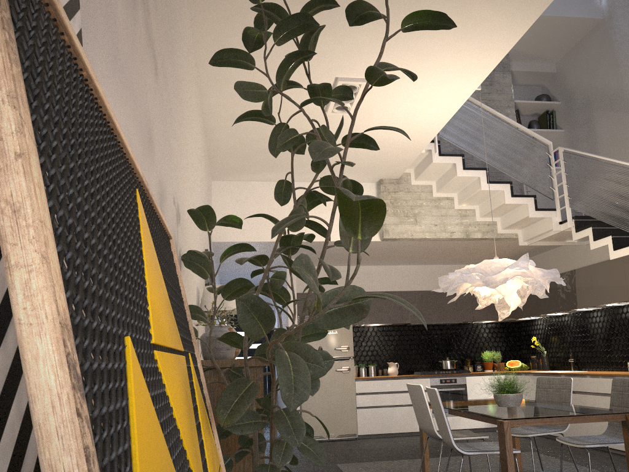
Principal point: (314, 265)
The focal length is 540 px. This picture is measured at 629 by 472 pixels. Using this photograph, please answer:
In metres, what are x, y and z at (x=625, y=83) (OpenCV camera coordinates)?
(3.88, -2.28, 6.79)

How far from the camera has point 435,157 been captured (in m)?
6.57

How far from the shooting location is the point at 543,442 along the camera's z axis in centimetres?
717

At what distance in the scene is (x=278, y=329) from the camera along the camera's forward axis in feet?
6.06

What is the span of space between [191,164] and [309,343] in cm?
486

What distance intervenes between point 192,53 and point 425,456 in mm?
4127

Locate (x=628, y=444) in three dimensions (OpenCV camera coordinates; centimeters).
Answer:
(222, 126, 384)

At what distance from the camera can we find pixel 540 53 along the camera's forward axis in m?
7.98

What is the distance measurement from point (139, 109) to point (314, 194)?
1078 millimetres

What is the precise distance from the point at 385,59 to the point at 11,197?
4.44 meters

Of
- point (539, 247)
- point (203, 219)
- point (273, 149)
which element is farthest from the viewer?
point (539, 247)

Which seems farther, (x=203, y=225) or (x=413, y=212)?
(x=413, y=212)

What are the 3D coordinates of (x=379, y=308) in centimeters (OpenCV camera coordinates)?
(105, 69, 876)

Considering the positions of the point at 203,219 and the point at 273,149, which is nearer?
the point at 273,149

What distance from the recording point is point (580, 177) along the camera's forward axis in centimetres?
618

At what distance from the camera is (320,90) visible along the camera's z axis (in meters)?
2.36

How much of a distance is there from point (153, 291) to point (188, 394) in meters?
0.33

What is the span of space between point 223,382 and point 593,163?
520 cm

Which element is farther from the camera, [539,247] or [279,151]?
[539,247]

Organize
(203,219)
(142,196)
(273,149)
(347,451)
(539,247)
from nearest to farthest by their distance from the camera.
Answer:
(142,196) < (273,149) < (203,219) < (347,451) < (539,247)

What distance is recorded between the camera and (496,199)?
693 centimetres

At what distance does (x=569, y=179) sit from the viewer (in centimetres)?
640

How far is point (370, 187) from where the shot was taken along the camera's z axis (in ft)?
24.5
